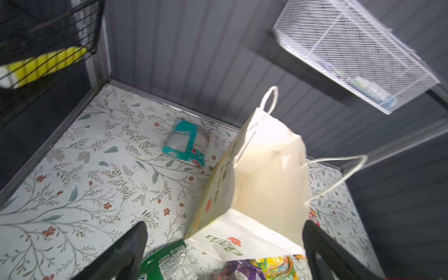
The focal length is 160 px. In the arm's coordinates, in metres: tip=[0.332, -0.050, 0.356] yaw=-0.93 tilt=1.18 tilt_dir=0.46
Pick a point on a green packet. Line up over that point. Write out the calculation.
Green packet: pixel (167, 264)
Where the gripper would land: (161, 262)
Offset right in the picture ≈ 0.011 m
Offset up in the picture ≈ -0.006 m
Picture right, in the arm's axes = (cos(yaw), sin(yaw)) = (cos(-0.93), sin(-0.93)) = (0.598, -0.802)
Picture up, in the arm's axes = (-sin(yaw), cos(yaw)) = (0.802, 0.598)
Move = offset right * picture right + offset up * picture up = 0.011 * (0.598, -0.802) + (-0.006) * (0.802, 0.598) = (0.002, -0.012) m
Goal = tip + move = (0.332, -0.050) + (0.002, -0.012) = (0.334, -0.062) m
Length of the move = sqrt(0.002^2 + (-0.012)^2) = 0.012 m
Lined up already (within 0.02 m)? 0.012 < 0.02, so yes
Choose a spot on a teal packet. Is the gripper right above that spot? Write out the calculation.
Teal packet: pixel (185, 147)
Where the gripper would land: (161, 262)
Offset right in the picture ≈ 0.010 m
Offset up in the picture ≈ 0.261 m
Picture right, in the arm's axes = (cos(yaw), sin(yaw)) = (cos(-0.93), sin(-0.93)) = (0.598, -0.802)
Picture up, in the arm's axes = (-sin(yaw), cos(yaw)) = (0.802, 0.598)
Move = offset right * picture right + offset up * picture up = 0.010 * (0.598, -0.802) + 0.261 * (0.802, 0.598) = (0.215, 0.148) m
Goal = tip + move = (0.332, -0.050) + (0.215, 0.148) = (0.547, 0.098) m
Length of the move = sqrt(0.215^2 + 0.148^2) = 0.261 m
Lined up (within 0.02 m)? 0.261 >= 0.02, so no
